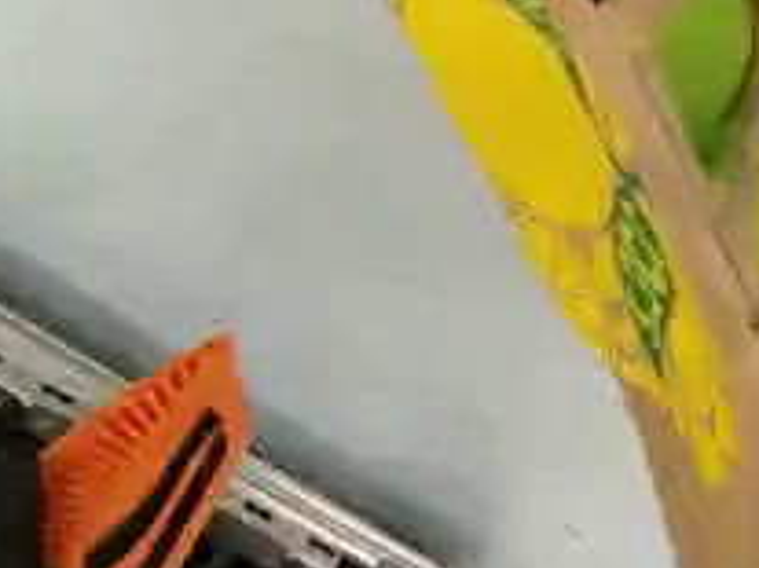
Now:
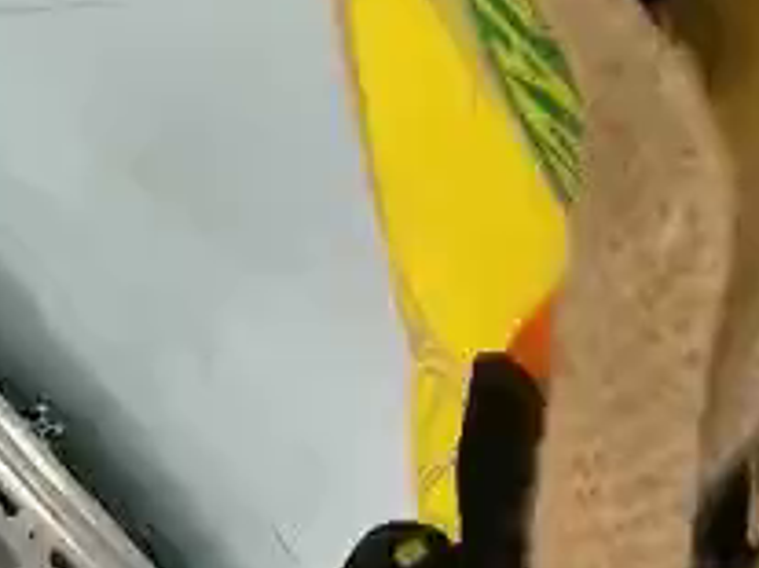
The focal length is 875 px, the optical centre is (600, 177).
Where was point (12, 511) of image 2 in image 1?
[269, 517]
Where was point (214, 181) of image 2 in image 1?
[311, 233]
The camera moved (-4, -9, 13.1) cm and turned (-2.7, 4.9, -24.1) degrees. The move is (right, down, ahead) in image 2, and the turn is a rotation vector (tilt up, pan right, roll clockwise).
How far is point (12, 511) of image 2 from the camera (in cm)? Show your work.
In image 1: (269, 517)
Lens distortion: small
Without the rotation = (269, 517) rotated by (2.7, -4.9, 24.1) degrees = (81, 301)
Parallax in y = 301 - 511 = -210 px
Pixels from centre = 301 - 177 = 124 px
Depth = (focal length * move down - pixels from centre * move ahead) / parallax = (875 * (-9) - 124 * 13.1) / (-210) = (-7875 - 1624.4) / (-210) = -9499.4 / (-210) = 45.2 cm
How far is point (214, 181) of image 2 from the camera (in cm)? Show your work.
In image 1: (311, 233)
Lens distortion: small
Without the rotation = (311, 233) rotated by (2.7, -4.9, 24.1) degrees = (238, 51)
Parallax in y = 51 - 181 = -130 px
Pixels from centre = 51 - 177 = -126 px
Depth = (focal length * move down - pixels from centre * move ahead) / parallax = (875 * (-9) - (-126) * 13.1) / (-130) = (-7875 - (-1650.6)) / (-130) = -6224.4 / (-130) = 47.9 cm
